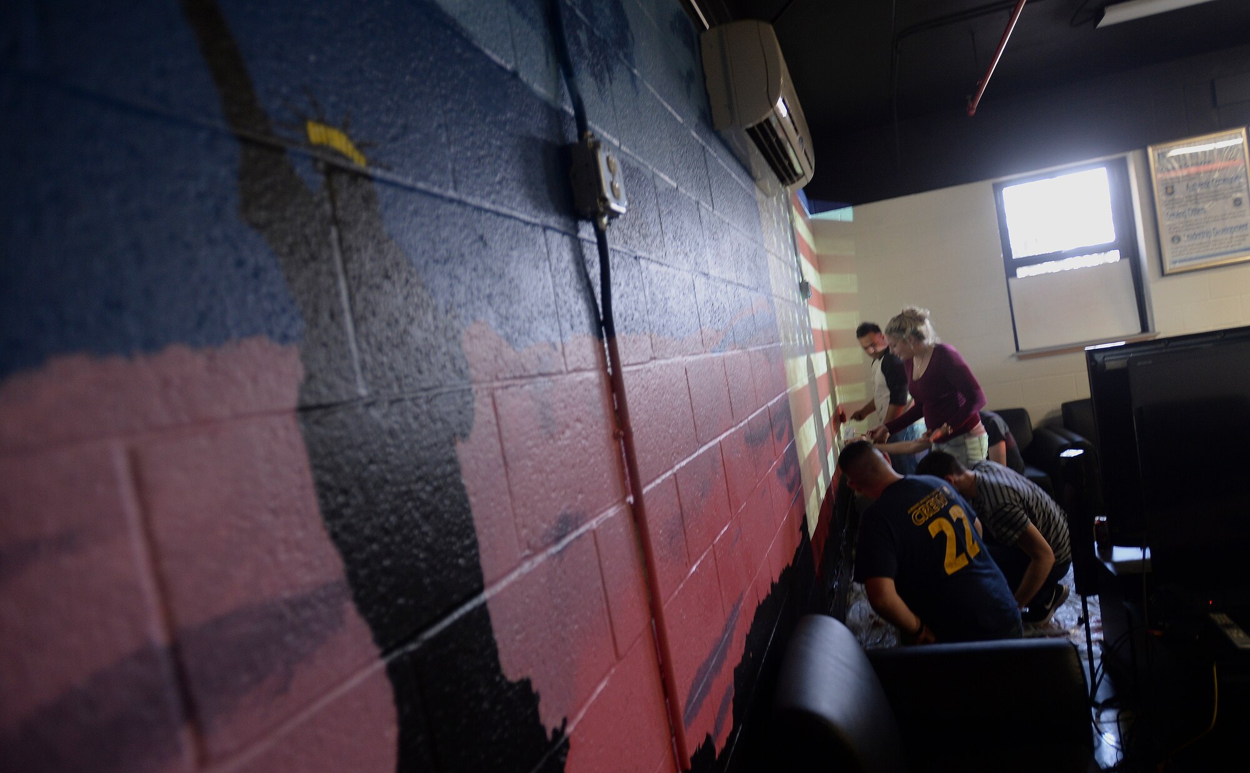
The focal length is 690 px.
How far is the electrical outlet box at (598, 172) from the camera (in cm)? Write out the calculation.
Edges: (588, 134), (600, 216)
Physical span ≈ 13.5 cm
Apparent span = √((600 − 588)² + (216 − 134)²) = 83 px
Depth = focal length × physical span ÷ apparent span = 690 × 13.5 ÷ 83 = 112.2 cm
